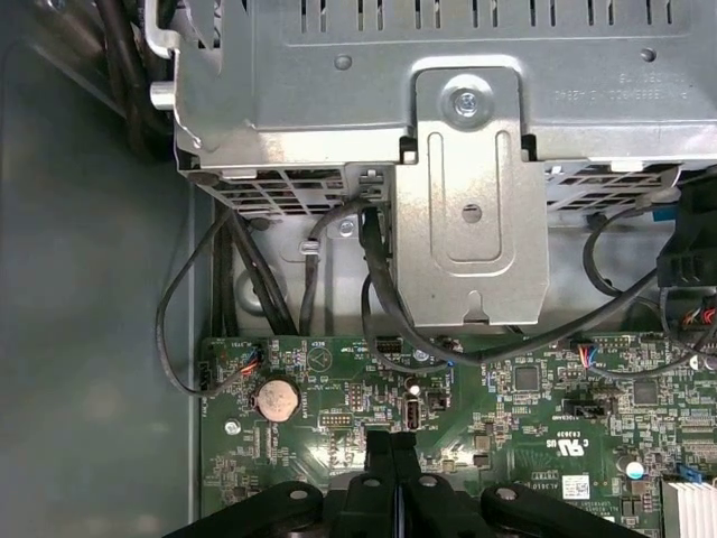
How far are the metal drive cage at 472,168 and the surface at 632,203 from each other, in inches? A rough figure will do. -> 5
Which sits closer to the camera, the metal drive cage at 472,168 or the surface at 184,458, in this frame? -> metal drive cage at 472,168
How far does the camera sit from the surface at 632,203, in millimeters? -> 214
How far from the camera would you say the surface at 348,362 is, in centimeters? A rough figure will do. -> 22
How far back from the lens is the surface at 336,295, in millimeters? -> 238
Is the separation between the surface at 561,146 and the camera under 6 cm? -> No.
